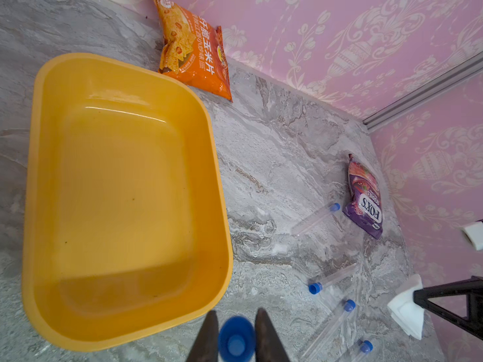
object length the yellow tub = 24 cm
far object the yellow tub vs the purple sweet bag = the purple sweet bag
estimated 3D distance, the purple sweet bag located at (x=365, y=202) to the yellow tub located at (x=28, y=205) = 57 cm
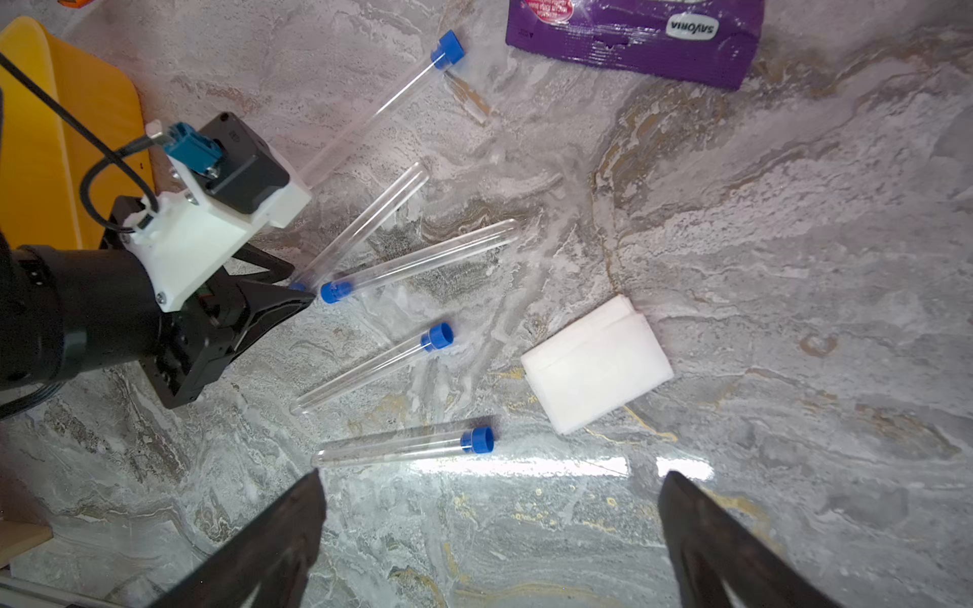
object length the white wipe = 8 cm
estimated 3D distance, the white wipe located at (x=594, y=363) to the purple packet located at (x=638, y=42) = 17 cm
